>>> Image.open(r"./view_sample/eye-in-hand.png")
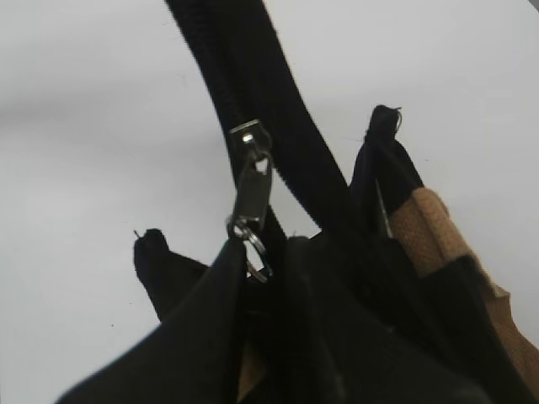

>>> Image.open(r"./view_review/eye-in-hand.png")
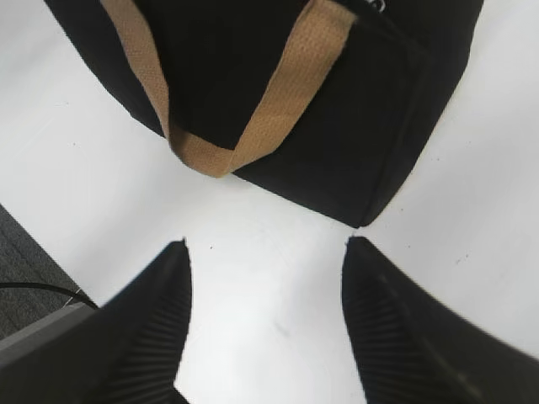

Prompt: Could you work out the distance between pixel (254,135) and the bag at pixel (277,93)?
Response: 3.9 centimeters

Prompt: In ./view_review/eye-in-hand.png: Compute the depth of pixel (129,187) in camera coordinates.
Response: 37.8 centimeters

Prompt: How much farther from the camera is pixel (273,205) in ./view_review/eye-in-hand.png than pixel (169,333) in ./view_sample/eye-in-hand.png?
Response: 28.0 centimeters

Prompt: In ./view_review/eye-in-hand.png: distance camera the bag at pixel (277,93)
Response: 22.1 centimeters

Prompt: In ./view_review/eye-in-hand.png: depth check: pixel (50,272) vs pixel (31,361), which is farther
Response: pixel (50,272)

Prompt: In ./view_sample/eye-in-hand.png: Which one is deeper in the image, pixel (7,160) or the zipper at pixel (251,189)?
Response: pixel (7,160)

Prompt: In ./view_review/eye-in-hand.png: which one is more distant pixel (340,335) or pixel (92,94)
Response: pixel (92,94)

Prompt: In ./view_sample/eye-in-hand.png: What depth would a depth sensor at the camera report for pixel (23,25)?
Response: 48.8 centimeters

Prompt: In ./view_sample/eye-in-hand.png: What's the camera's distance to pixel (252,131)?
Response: 10.7 centimeters

